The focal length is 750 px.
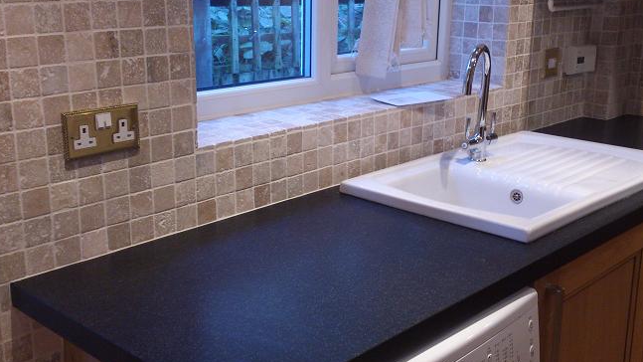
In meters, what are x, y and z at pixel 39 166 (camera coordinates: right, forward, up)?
(-0.47, 1.25, 0.02)

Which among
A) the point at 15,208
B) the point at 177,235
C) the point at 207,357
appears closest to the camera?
the point at 207,357

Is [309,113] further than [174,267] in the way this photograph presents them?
Yes

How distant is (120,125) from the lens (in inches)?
53.2

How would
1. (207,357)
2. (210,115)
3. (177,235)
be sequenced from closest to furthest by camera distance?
(207,357) → (177,235) → (210,115)

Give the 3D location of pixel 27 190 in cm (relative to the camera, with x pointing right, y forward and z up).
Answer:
(-48, 125, -2)

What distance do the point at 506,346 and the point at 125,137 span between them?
0.76 m

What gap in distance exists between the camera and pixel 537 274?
1396mm

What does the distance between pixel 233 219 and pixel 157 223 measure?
7.4 inches

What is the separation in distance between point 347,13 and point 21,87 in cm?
110

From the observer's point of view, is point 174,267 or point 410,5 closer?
point 174,267

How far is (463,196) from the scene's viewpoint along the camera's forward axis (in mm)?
1971

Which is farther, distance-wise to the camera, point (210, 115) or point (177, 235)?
point (210, 115)

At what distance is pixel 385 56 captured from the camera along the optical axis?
204cm

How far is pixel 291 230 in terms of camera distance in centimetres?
154

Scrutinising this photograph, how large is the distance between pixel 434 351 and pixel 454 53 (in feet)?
4.62

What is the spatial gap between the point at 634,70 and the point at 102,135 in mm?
2083

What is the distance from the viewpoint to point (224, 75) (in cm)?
184

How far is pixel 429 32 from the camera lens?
7.61 ft

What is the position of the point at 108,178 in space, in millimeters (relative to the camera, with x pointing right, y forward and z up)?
(-381, 1360, 5)

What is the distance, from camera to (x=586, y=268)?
1.58 meters

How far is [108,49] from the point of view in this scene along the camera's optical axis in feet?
4.30

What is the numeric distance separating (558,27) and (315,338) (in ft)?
5.62
